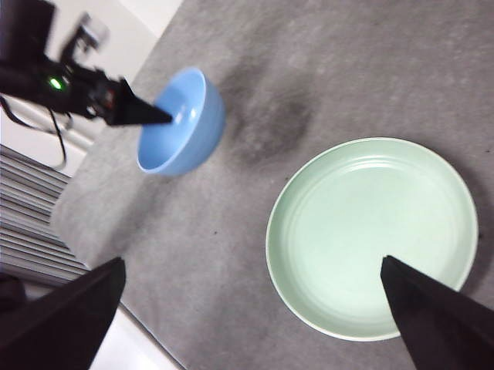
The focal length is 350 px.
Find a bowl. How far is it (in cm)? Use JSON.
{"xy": [181, 124], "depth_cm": 45.8}
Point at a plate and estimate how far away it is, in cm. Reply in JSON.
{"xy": [372, 235], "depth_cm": 34.1}
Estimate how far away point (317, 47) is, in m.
0.51
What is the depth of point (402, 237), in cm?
32.5
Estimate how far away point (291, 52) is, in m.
0.53
